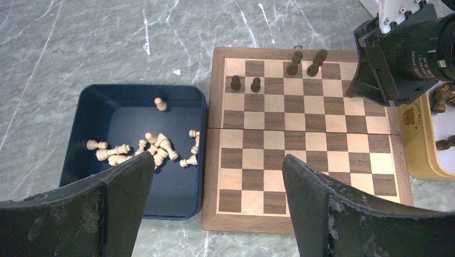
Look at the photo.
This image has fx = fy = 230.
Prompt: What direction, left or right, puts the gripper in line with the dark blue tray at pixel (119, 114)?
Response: left

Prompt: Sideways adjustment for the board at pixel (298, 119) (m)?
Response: right: 0.112

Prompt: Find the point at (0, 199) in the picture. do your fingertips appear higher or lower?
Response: higher

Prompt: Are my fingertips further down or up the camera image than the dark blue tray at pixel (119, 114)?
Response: down

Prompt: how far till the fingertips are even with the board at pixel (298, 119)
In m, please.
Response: 0.154

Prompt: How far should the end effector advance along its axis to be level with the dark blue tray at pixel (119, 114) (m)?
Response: 0.180

